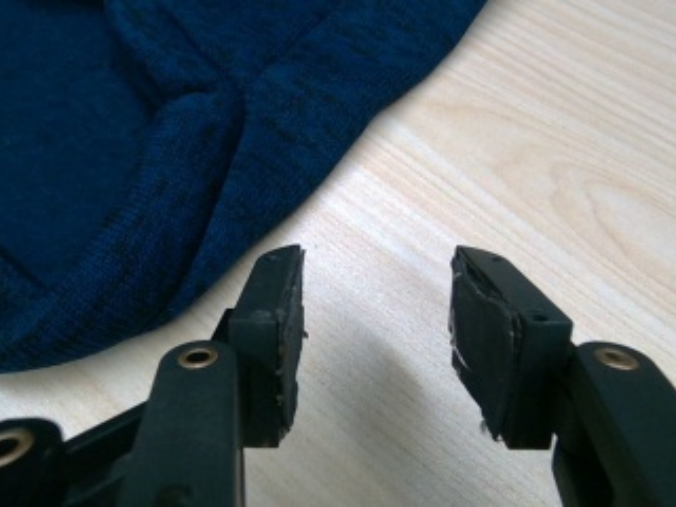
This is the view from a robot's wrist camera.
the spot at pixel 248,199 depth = 14 centimeters
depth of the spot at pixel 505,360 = 7 centimeters
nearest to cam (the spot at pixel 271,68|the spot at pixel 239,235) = the spot at pixel 239,235
